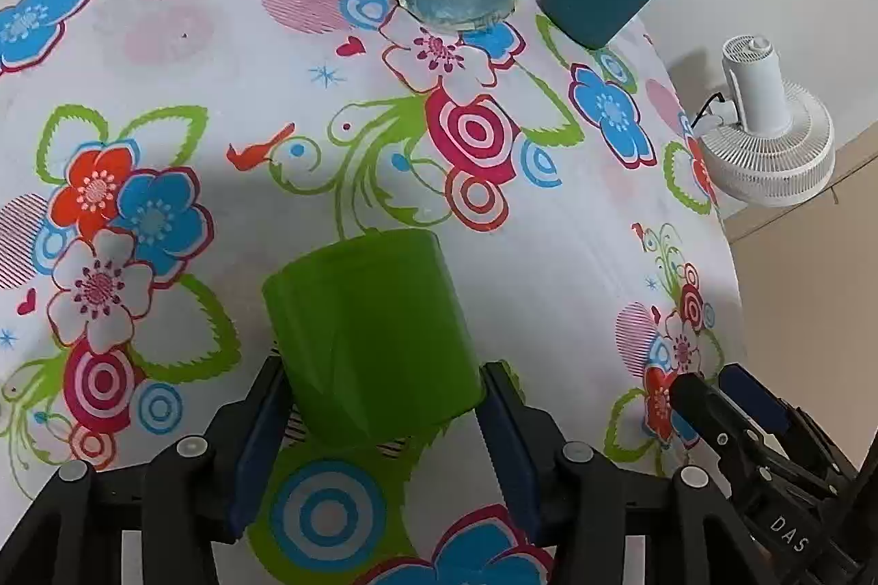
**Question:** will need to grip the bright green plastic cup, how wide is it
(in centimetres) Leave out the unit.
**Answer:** 4.6

